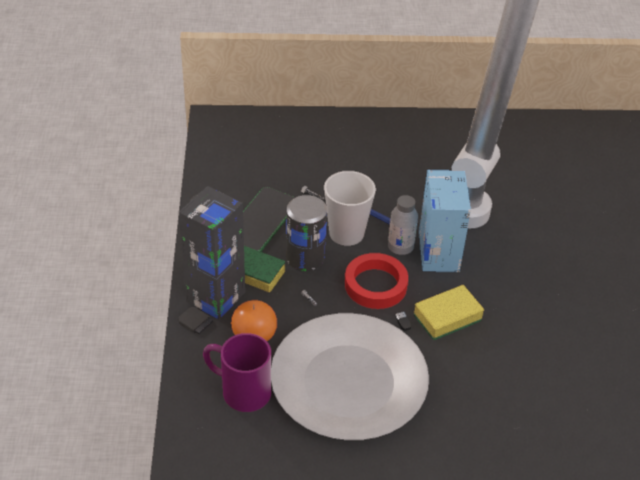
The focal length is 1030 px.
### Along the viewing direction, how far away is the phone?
That's 1.83m.

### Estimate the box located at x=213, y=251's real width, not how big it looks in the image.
Close to 0.10m.

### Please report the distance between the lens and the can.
Depth: 1.68m.

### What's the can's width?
Around 0.06m, I'd say.

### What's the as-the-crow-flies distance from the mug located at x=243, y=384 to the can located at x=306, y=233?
roughly 0.30m

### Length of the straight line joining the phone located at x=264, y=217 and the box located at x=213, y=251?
They're about 0.28m apart.

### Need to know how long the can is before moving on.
Around 0.13m, longest side.

